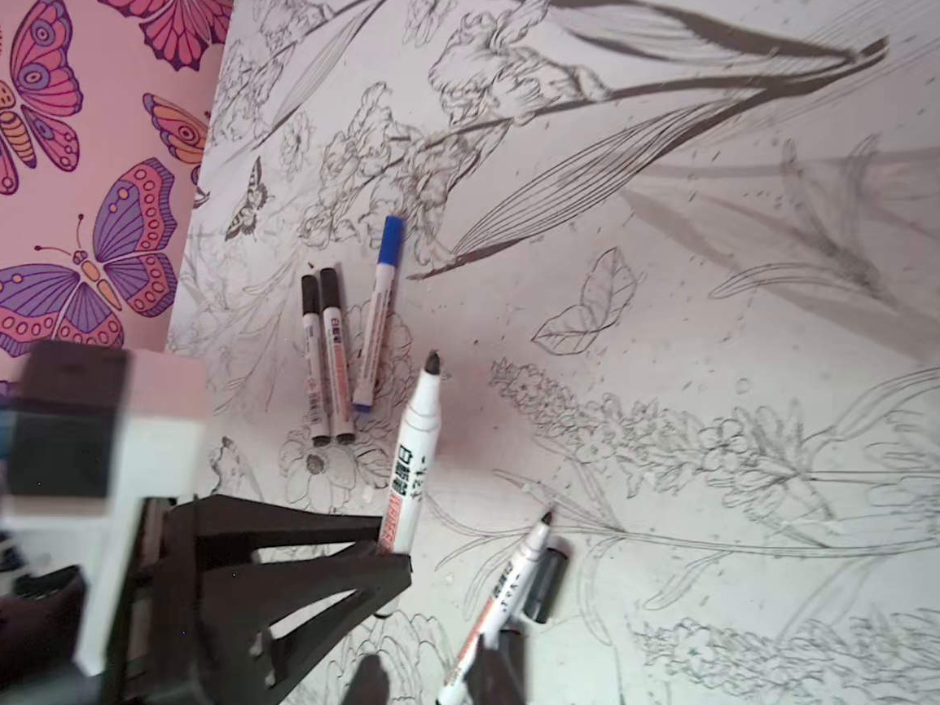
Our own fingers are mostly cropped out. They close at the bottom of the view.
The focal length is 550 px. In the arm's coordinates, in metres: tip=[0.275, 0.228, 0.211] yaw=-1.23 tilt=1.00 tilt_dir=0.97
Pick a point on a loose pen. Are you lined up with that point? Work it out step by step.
Loose pen: at (495, 613)
Spot straight below the gripper: (731, 593)
Gap right in the image ≈ -0.115 m
Gap up in the image ≈ -0.014 m
Image right, in the arm's axes = (cos(yaw), sin(yaw)) = (cos(-1.23), sin(-1.23)) = (0.334, -0.942)
Image up, in the arm's axes = (-sin(yaw), cos(yaw)) = (0.942, 0.334)
Move = gap right · image right + gap up · image up = -0.115 · (0.334, -0.942) + (-0.014) · (0.942, 0.334) = (-0.052, 0.104) m
Target = tip + move = (0.275, 0.228) + (-0.052, 0.104) = (0.223, 0.332) m
Distance to move = √((-0.052)² + 0.104²) = 0.116 m
Lined up (within 0.02 m)? 0.116 ≥ 0.02, so no
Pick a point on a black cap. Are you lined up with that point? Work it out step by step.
Black cap: at (544, 584)
Spot straight below the gripper: (731, 593)
Gap right in the image ≈ -0.085 m
Gap up in the image ≈ 0.000 m
Image right, in the arm's axes = (cos(yaw), sin(yaw)) = (cos(-1.23), sin(-1.23)) = (0.334, -0.942)
Image up, in the arm's axes = (-sin(yaw), cos(yaw)) = (0.942, 0.334)
Move = gap right · image right + gap up · image up = -0.085 · (0.334, -0.942) + 0.000 · (0.942, 0.334) = (-0.028, 0.080) m
Target = tip + move = (0.275, 0.228) + (-0.028, 0.080) = (0.247, 0.308) m
Distance to move = √((-0.028)² + 0.080²) = 0.085 m
Lined up (within 0.02 m)? 0.085 ≥ 0.02, so no
